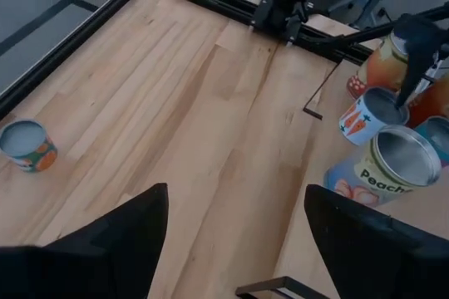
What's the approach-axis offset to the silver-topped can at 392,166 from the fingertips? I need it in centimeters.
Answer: 14.4
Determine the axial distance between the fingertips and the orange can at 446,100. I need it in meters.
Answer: 0.273
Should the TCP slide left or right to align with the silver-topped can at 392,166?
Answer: right
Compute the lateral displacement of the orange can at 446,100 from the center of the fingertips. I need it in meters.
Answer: right: 0.305
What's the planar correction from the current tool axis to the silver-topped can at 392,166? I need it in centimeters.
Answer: right: 16.2 / down: 4.7
